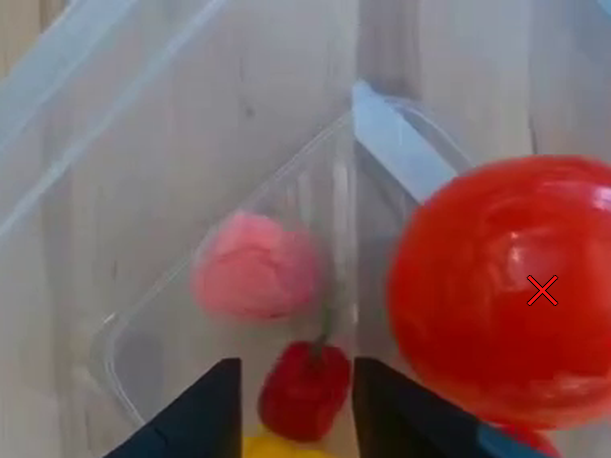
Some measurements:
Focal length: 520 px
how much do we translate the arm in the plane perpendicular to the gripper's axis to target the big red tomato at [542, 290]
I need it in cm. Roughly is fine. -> right: 4 and up: 2
